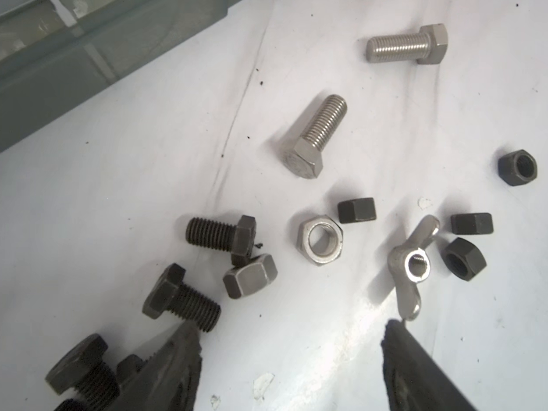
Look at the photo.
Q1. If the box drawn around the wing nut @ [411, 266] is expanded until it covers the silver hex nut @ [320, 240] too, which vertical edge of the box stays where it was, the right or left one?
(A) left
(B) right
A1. (B)

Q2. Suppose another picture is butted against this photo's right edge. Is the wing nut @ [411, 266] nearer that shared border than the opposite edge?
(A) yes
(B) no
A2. (A)

